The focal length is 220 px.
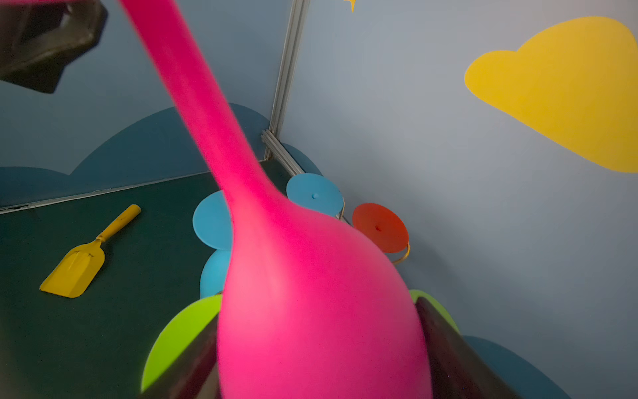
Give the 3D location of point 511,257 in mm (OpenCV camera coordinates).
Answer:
(342, 118, 400)

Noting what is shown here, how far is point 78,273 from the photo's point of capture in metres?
0.445

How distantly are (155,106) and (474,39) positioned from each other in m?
0.735

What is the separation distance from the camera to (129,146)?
61.4 centimetres

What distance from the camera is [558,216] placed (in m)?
0.344

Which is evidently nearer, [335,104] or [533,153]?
[533,153]

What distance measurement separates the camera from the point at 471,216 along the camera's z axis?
1.438ft

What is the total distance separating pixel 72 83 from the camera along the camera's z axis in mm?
477

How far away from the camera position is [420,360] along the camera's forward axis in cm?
6.4

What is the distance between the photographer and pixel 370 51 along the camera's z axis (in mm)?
541

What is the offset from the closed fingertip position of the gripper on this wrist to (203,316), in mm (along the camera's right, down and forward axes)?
(-89, 40, 74)

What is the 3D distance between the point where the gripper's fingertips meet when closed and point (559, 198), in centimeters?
44.0

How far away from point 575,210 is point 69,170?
1040 mm

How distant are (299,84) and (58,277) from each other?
73.7 cm

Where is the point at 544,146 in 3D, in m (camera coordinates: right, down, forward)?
(0.344, -0.058, 0.343)

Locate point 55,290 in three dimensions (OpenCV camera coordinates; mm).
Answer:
(-496, 182, 421)

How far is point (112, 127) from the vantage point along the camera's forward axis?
1.854 ft

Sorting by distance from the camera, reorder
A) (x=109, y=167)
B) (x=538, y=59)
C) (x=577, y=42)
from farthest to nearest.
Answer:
(x=109, y=167), (x=538, y=59), (x=577, y=42)

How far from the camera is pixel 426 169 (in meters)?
0.489

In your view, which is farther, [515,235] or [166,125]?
[166,125]

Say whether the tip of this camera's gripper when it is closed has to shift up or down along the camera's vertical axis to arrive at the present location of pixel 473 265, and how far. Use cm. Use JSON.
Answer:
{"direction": "down", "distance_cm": 9.7}

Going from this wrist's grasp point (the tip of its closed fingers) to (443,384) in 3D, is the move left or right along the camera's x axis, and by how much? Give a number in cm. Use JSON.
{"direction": "right", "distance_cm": 3.2}

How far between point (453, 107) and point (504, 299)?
0.350m

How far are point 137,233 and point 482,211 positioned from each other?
0.765 metres

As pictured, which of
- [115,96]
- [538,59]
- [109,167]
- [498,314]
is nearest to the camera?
[538,59]

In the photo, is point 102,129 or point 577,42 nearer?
point 577,42

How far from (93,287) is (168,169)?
1.186 ft
